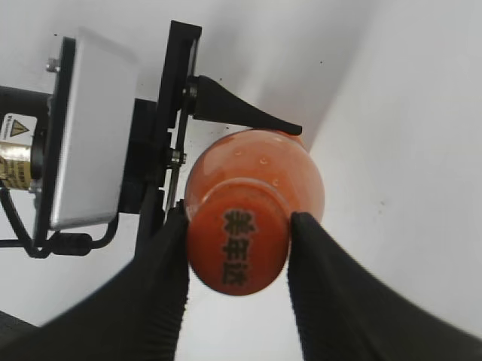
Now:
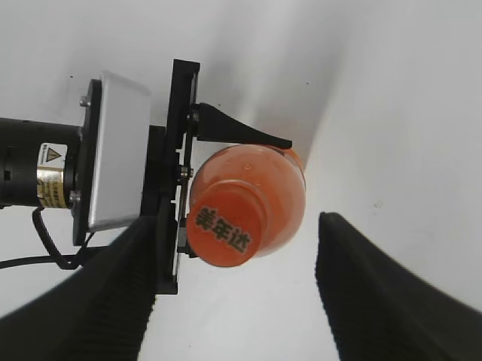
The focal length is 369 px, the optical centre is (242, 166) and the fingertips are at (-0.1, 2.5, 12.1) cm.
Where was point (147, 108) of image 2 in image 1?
[133, 79]
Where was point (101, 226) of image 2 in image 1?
[66, 225]
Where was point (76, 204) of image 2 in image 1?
[37, 196]
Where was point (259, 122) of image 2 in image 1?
[264, 101]
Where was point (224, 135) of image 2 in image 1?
[227, 116]
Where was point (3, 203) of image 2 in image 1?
out of view
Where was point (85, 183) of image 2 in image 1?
[47, 171]
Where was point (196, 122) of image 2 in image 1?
[193, 99]
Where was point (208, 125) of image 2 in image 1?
[208, 103]
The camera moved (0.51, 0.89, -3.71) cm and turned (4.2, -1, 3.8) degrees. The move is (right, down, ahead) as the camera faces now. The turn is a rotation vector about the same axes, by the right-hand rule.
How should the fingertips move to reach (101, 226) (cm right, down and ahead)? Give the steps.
In image 1: (66, 225)
Lens distortion: small
With the camera's turn undone = (66, 225) rotated by (-4.2, 1, -3.8) degrees = (76, 264)
Disparity in y = 264 - 226 = 38 px
Pixels from centre = 264 - 166 = 98 px
Depth = (focal length · move down - pixels from centre · move ahead) / disparity = (369 · 0.89 - 98 · (-3.71)) / 38 = (328.41 - (-363.58)) / 38 = 691.99 / 38 = 18.2 cm
Right of the camera = (x - centre x) · depth / focal length = (101 - 242) · 18.2 / 369 = -7.0 cm
Down from the camera = (y - centre y) · depth / focal length = (226 - 166) · 18.2 / 369 = 3.0 cm
From the fingertips = (right, down, depth) - fingertips = (-7.0, 3.0, 18.2) - (-0.1, 2.5, 12.1) = (-6.9, 0.5, 6.1) cm
Would the fingertips close on that exact spot? no
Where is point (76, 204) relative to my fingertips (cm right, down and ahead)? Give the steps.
In image 1: (37, 196)
Lens distortion: small
With the camera's turn undone = (37, 196) rotated by (-4.2, 1, -3.8) degrees = (47, 236)
Disparity in y = 236 - 204 = 32 px
Pixels from centre = 236 - 166 = 70 px
Depth = (focal length · move down - pixels from centre · move ahead) / disparity = (369 · 0.89 - 70 · (-3.71)) / 32 = (328.41 - (-259.7)) / 32 = 588.11 / 32 = 18.4 cm
Right of the camera = (x - centre x) · depth / focal length = (76 - 242) · 18.4 / 369 = -8.3 cm
Down from the camera = (y - centre y) · depth / focal length = (204 - 166) · 18.4 / 369 = 1.9 cm
From the fingertips = (right, down, depth) - fingertips = (-8.3, 1.9, 18.4) - (-0.1, 2.5, 12.1) = (-8.2, -0.6, 6.3) cm
Would the fingertips close on that exact spot? no
